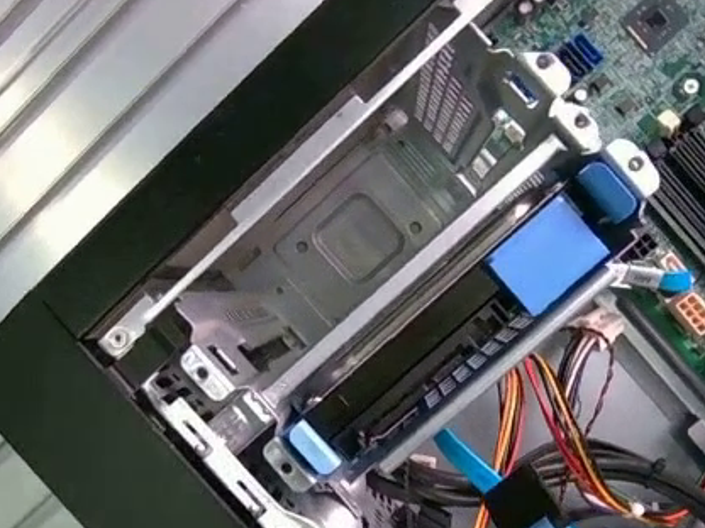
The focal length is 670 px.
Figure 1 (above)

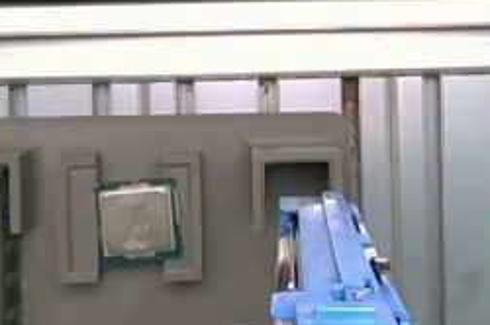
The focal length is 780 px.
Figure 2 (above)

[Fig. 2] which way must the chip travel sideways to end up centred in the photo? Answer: right
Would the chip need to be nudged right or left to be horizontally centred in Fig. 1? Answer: left
